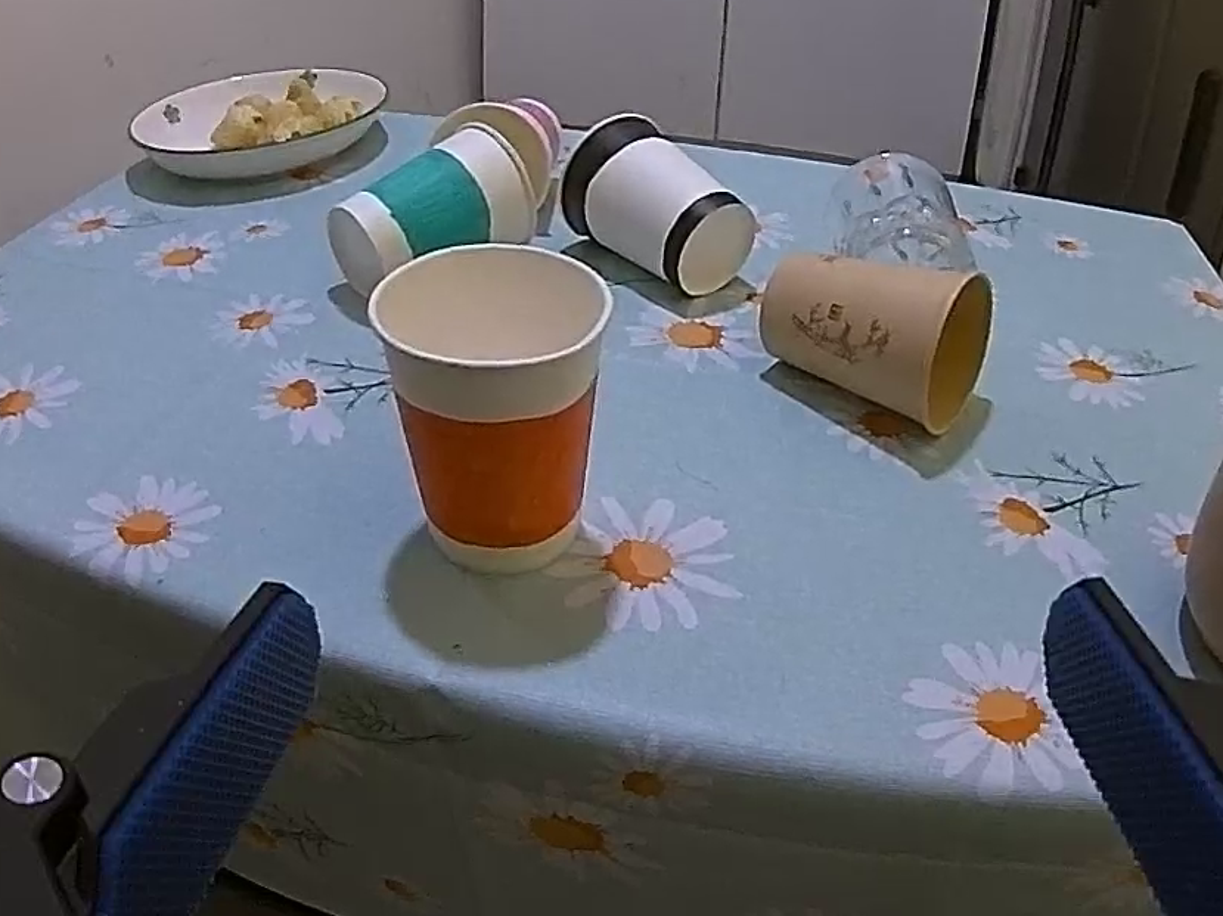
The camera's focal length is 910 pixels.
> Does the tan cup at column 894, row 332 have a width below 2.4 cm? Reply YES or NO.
NO
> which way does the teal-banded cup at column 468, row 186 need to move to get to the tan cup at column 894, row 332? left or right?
Right
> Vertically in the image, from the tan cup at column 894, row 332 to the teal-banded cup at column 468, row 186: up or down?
Up
